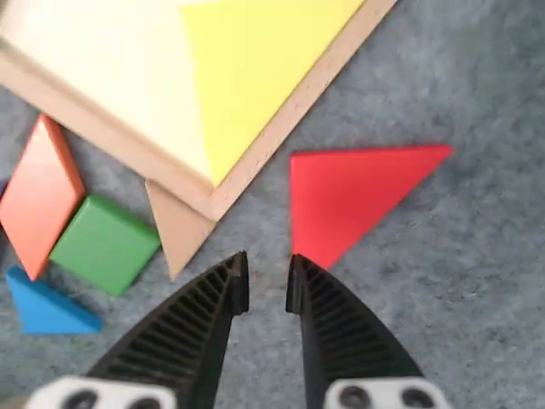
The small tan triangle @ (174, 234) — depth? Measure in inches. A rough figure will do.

About 7 inches from the camera.

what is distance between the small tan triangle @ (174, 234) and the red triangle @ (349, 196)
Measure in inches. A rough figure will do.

roughly 3 inches

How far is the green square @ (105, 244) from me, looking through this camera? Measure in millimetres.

Maybe 168 millimetres.

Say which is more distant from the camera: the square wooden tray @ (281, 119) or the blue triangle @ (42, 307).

The more distant is the blue triangle.

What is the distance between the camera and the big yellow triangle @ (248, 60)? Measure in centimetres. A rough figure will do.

Depth: 15 centimetres.

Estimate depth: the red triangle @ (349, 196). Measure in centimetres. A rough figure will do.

Somewhere near 17 centimetres.

